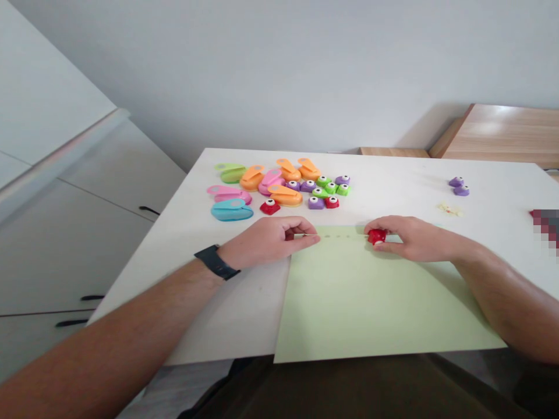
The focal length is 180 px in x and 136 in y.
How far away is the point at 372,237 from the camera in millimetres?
278

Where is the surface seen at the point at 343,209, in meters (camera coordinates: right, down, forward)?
(0.133, -0.001, 0.368)

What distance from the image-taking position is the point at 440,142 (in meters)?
0.719

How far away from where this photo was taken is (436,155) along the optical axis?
0.766m

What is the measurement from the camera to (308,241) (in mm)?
283

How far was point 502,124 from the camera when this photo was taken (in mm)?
596

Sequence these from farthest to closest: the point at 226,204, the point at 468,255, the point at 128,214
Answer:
1. the point at 128,214
2. the point at 226,204
3. the point at 468,255

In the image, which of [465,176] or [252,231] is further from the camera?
[465,176]

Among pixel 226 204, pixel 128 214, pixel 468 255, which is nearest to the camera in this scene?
pixel 468 255

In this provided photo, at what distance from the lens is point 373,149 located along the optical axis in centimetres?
89.2

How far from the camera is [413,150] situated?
852 mm

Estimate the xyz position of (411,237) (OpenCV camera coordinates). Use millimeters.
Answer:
(175, 53, 208)

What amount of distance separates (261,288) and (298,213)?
178mm

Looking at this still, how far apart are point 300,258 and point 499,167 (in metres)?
0.653

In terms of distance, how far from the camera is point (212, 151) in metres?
0.524

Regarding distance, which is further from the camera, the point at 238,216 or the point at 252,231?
the point at 238,216

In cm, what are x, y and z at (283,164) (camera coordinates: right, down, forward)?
(1.0, -12.5, 39.8)

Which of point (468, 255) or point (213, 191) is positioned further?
point (213, 191)

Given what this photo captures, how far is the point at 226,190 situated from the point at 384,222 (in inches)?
11.26

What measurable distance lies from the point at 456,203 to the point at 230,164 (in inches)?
19.74

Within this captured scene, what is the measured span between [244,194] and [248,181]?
0.126ft

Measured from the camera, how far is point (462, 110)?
0.628 meters

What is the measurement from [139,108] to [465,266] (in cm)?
133.5
